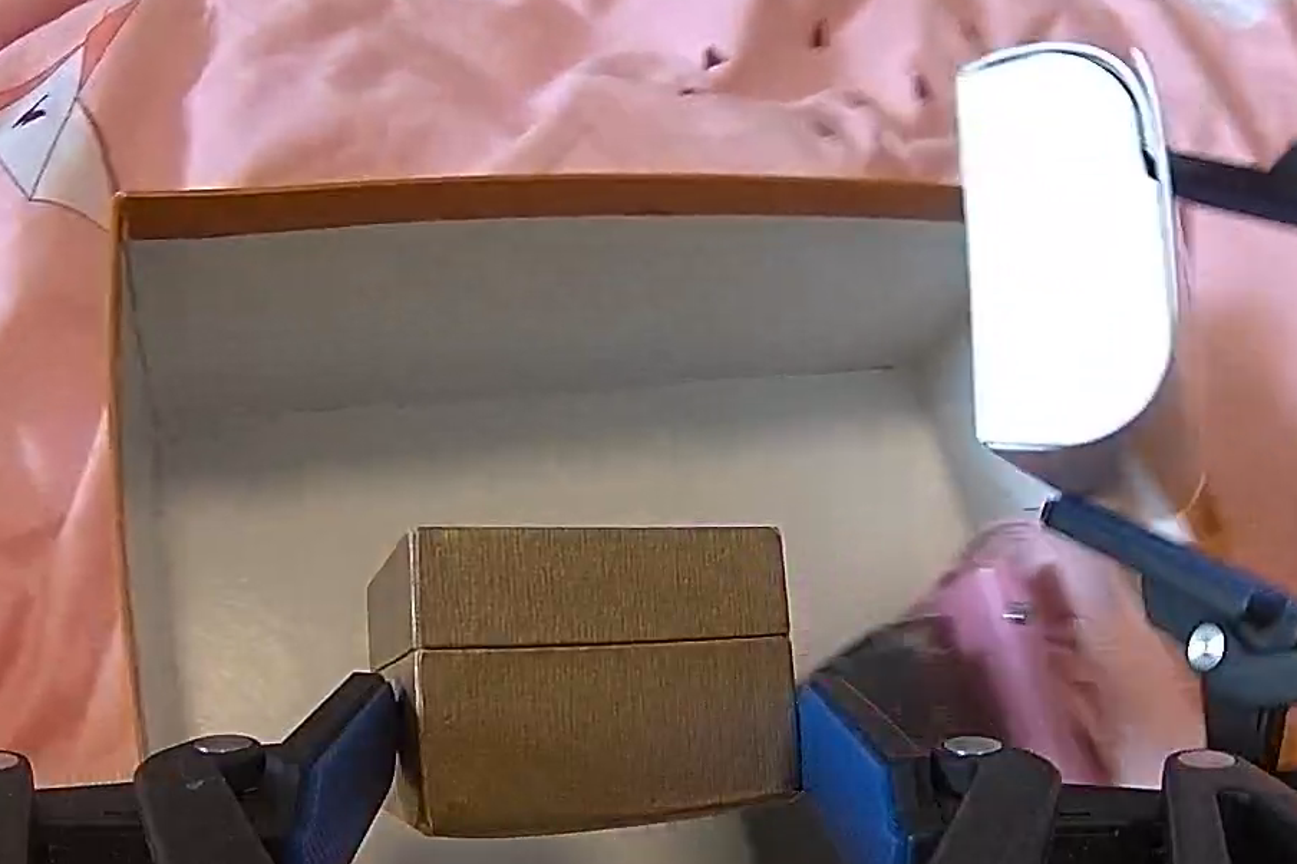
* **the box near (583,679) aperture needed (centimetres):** 6
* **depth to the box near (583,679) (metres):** 0.14
